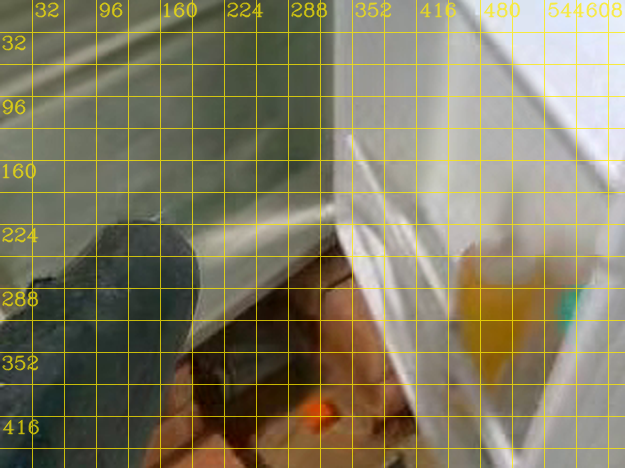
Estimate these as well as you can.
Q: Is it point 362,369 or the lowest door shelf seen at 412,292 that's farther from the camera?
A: point 362,369
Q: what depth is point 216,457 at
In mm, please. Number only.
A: 798
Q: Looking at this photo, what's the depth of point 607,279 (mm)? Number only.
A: 250
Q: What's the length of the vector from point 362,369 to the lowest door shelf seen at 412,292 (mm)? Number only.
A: 239
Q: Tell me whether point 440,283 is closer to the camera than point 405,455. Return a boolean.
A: true
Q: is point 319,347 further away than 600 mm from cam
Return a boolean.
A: true
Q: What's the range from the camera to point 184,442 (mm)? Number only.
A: 809
